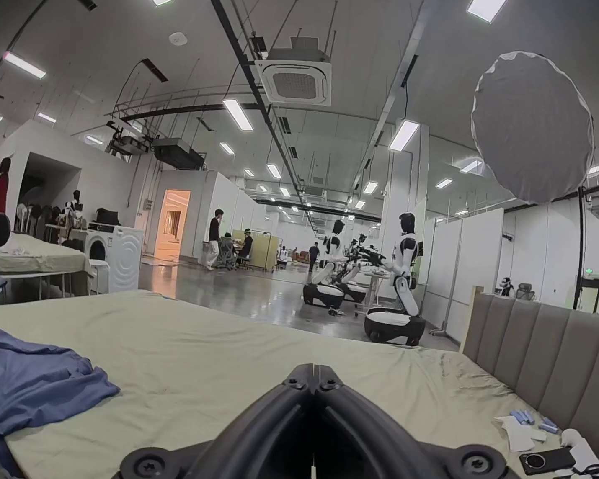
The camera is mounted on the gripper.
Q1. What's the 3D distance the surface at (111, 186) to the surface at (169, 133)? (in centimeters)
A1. 264.4 centimeters

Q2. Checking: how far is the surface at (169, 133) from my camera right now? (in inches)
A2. 279.7 inches

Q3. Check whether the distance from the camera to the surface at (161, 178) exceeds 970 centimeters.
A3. No

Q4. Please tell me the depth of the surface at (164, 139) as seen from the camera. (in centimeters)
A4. 604.3 centimeters

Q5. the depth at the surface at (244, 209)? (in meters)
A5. 8.708 meters

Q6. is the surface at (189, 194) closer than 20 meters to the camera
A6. Yes

